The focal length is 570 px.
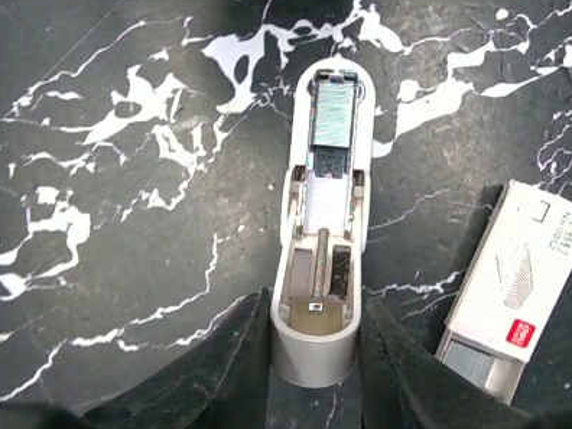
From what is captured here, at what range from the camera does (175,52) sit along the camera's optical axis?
0.672 ft

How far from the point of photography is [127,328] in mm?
204

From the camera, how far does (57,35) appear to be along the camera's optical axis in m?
0.21

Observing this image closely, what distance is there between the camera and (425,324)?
0.652 feet

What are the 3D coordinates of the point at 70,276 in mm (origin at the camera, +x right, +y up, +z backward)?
(-76, -22, -205)

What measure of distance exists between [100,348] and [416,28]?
160 millimetres

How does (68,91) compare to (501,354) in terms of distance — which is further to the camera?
(68,91)

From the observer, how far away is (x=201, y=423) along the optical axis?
68 mm

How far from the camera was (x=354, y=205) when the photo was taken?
18.0 centimetres

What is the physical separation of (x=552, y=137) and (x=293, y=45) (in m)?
0.10

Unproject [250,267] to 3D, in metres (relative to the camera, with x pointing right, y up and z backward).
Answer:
(-0.012, -0.019, -0.202)

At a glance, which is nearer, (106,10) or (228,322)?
(228,322)

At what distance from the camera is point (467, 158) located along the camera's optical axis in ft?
0.65

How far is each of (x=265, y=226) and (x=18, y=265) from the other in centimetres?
8.9

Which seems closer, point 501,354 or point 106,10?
point 501,354

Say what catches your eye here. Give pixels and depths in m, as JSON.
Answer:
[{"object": "black marbled table", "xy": [44, 107], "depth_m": 0.207}, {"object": "stapler", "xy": [321, 237], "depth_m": 0.171}]

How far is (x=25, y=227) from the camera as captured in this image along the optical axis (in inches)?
8.12

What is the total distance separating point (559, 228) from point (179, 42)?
0.14 metres
